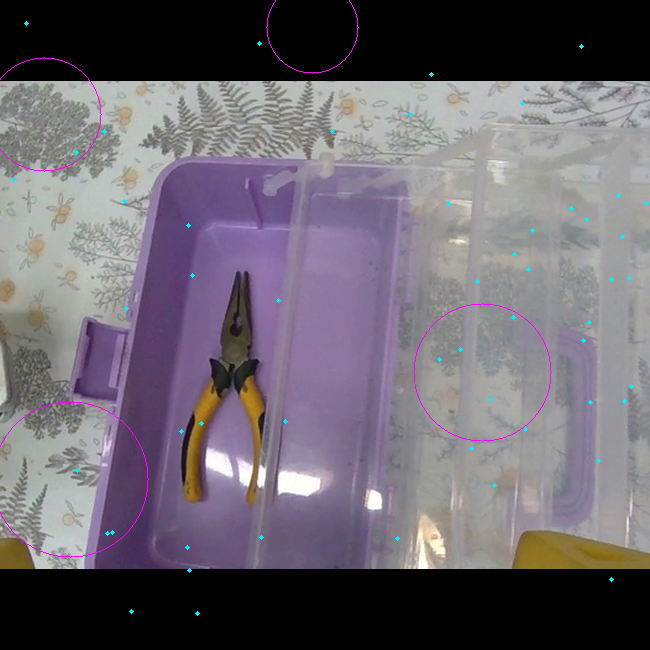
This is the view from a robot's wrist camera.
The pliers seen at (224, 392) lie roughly 24 cm from the fingertips.
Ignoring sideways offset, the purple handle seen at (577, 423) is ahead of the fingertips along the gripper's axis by 19 cm.
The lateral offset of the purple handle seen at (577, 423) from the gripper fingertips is 20 cm right.
